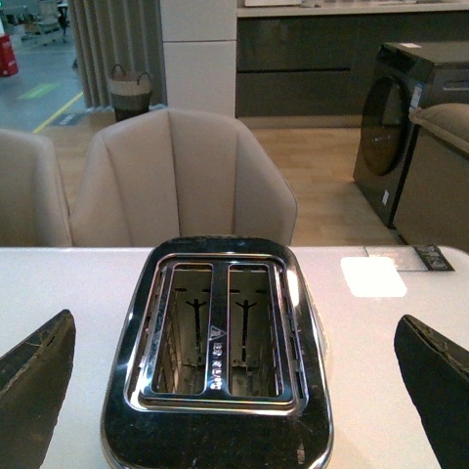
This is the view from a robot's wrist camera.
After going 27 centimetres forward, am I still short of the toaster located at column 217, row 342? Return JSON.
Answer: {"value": false}
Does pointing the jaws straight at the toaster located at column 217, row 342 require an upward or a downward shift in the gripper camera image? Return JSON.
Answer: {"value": "down"}
